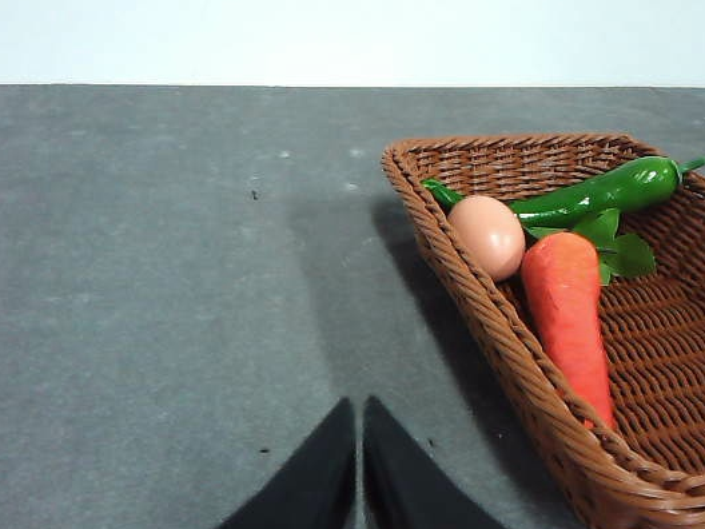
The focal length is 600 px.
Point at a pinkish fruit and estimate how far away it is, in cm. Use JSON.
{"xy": [486, 235], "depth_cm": 34.4}
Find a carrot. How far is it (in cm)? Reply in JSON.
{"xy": [566, 314], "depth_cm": 29.0}
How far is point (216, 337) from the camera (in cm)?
32.8
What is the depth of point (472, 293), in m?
0.266
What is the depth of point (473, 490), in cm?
25.4
